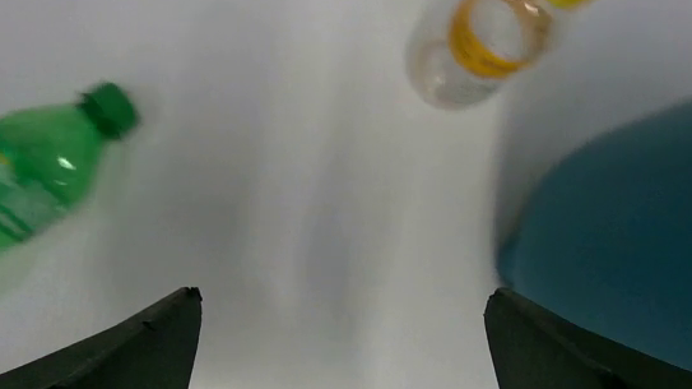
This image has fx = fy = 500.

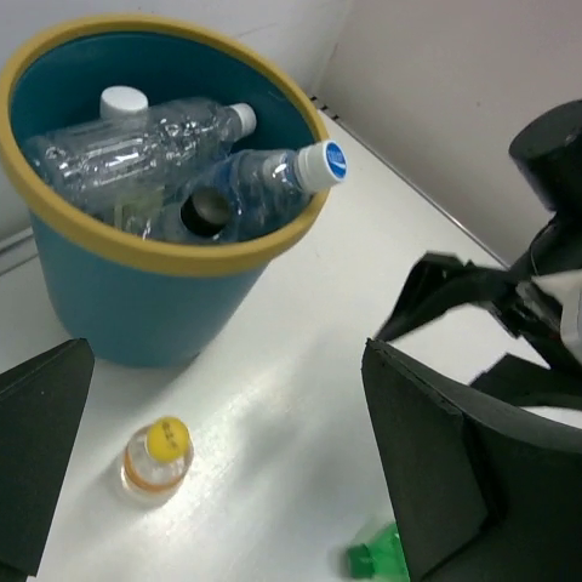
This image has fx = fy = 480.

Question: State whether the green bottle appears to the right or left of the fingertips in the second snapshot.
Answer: right

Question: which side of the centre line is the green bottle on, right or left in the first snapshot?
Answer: left

